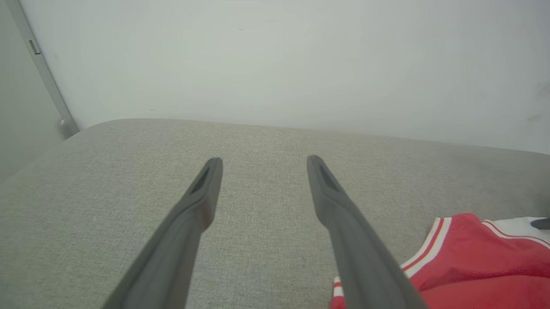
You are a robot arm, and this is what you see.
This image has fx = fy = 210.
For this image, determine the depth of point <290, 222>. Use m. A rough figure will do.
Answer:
It's 0.24 metres away.
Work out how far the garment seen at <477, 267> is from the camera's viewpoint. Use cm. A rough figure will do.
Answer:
Maybe 19 centimetres.
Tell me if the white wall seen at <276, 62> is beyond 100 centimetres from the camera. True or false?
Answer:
False.
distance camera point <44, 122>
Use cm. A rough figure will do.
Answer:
Close to 57 centimetres.
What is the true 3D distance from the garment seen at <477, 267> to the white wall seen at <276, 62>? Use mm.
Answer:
That's roughly 511 millimetres.
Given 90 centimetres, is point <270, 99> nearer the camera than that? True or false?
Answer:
True.
